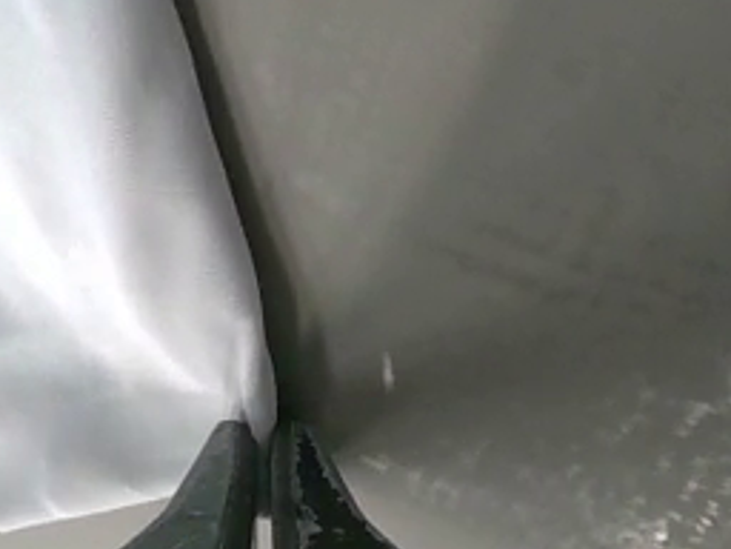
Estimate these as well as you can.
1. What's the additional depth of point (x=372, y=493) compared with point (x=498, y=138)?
4.0 centimeters
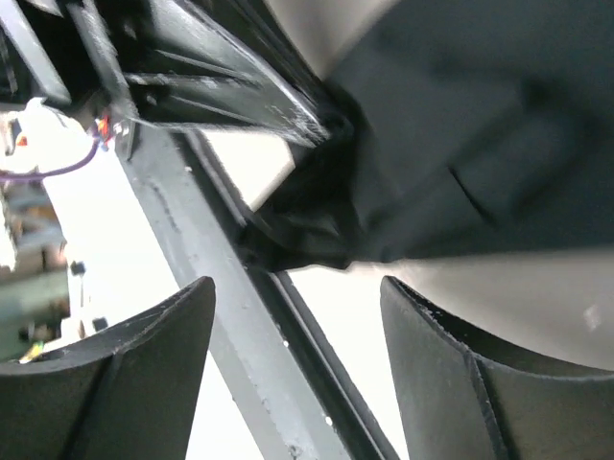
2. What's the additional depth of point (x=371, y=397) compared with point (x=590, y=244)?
8.8 centimeters
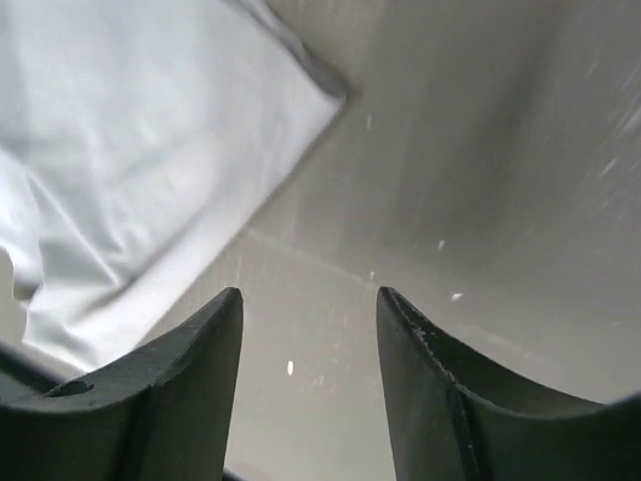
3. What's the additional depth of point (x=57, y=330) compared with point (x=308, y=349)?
7.9 centimeters
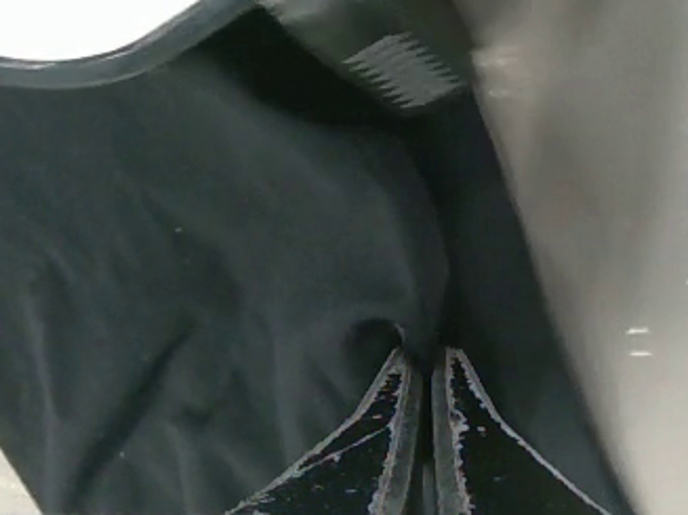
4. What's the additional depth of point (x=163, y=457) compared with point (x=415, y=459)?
11.7 centimeters
